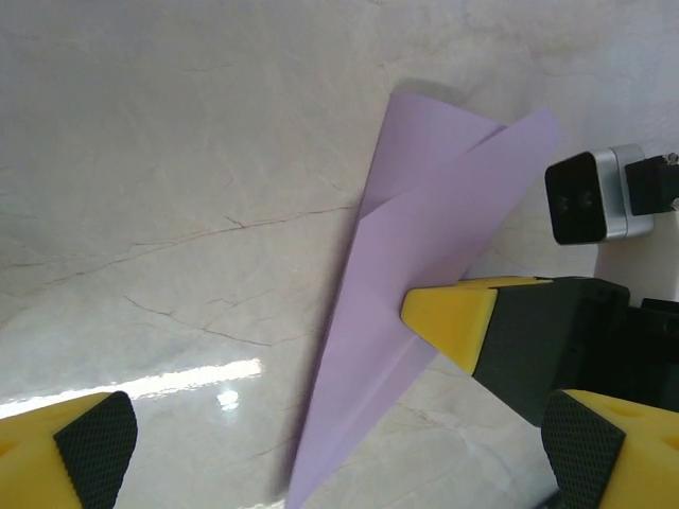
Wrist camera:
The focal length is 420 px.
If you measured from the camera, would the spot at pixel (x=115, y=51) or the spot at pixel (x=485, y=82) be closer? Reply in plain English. The spot at pixel (x=115, y=51) is in front.
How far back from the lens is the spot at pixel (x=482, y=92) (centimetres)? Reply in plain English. Somewhere near 22 centimetres.
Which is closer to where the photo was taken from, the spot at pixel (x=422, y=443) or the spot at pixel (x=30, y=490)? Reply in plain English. The spot at pixel (x=30, y=490) is nearer the lens.
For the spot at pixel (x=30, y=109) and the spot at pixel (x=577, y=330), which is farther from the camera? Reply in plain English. I think the spot at pixel (x=577, y=330).
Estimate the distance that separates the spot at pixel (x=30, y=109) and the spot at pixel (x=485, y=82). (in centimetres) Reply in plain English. Best guess: 20 centimetres.
